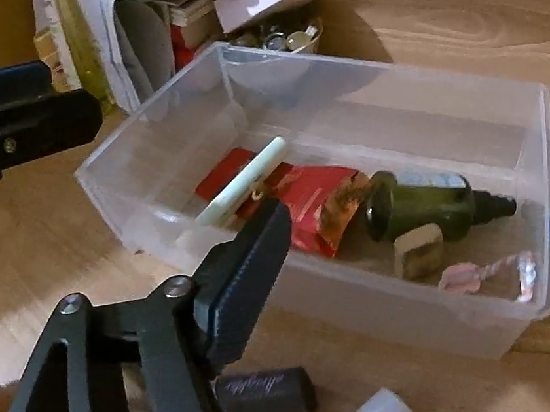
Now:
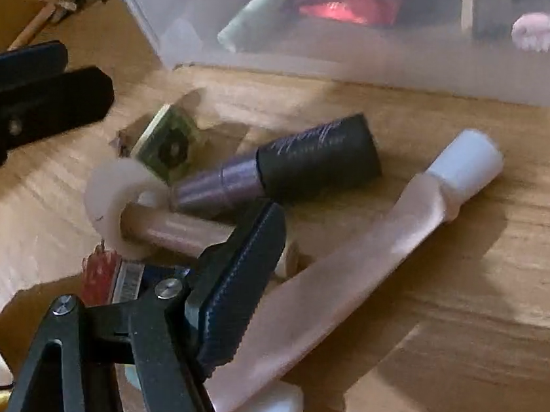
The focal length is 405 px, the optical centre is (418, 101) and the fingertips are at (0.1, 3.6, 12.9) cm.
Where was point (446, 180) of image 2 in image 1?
out of view
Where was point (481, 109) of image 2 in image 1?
[404, 353]
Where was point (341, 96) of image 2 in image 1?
[282, 323]
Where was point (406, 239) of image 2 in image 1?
out of view
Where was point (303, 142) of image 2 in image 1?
[253, 390]
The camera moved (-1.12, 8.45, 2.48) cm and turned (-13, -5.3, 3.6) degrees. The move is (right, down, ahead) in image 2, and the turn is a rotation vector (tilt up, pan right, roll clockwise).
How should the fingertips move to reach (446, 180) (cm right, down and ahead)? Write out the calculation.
In image 1: out of view, so can't triangulate
Estimated depth ≈ 13.8 cm
Right of the camera = (x - centre x) · depth / focal length = (446 - 418) · 13.8 / 405 = 1.0 cm
Down from the camera = (y - centre y) · depth / focal length = (180 - 101) · 13.8 / 405 = 2.7 cm
From the fingertips = (right, down, depth) - fingertips = (1.0, 2.7, 13.8) - (0.1, 3.6, 12.9) = (0.9, -0.9, 0.9) cm
Between the fingers? maybe
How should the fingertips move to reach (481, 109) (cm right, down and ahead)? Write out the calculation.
In image 1: (404, 353)
Lens distortion: too large to triangulate
Estimated depth ≈ 18.3 cm
Right of the camera = (x - centre x) · depth / focal length = (481 - 418) · 18.3 / 405 = 2.8 cm
Down from the camera = (y - centre y) · depth / focal length = (109 - 101) · 18.3 / 405 = 0.4 cm
From the fingertips = (right, down, depth) - fingertips = (2.8, 0.4, 18.3) - (0.1, 3.6, 12.9) = (2.7, -3.2, 5.4) cm
Between the fingers? no
